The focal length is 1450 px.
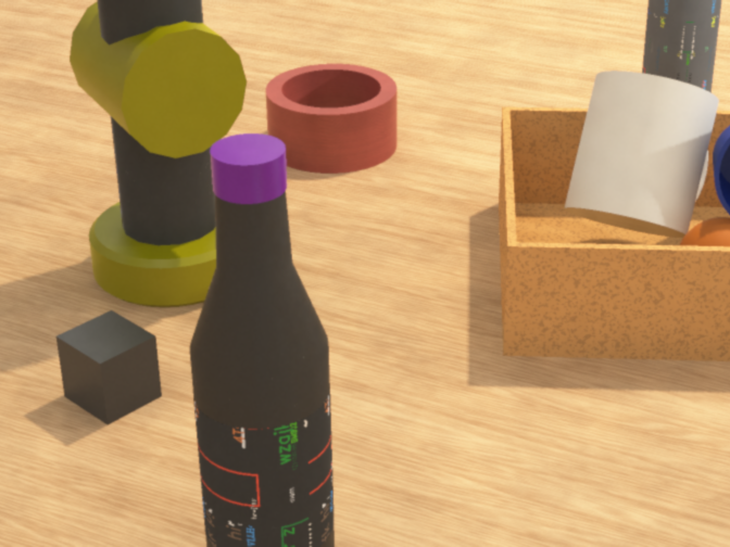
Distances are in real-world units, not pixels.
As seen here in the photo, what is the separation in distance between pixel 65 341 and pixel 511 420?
9.94 inches

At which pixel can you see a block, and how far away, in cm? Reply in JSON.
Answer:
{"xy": [109, 367], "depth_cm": 79.5}

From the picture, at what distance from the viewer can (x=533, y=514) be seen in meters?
0.737

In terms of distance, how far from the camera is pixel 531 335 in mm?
857

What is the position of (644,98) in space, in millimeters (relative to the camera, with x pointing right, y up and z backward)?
(172, 108, -884)

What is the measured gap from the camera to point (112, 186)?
1069mm

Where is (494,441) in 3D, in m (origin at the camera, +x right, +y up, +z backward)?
(0.071, -0.092, -0.792)

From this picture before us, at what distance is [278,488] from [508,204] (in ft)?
1.006

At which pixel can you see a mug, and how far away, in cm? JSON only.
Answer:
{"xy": [642, 153], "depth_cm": 88.2}

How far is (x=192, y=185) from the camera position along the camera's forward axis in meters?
0.903

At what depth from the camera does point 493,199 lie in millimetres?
1044

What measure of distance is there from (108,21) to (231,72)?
7.8 centimetres

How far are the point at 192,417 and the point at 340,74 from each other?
0.407 meters

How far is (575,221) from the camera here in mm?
1006

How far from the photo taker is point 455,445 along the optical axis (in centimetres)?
78.9

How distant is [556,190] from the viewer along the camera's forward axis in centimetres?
102.4

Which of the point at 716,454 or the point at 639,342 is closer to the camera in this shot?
the point at 716,454
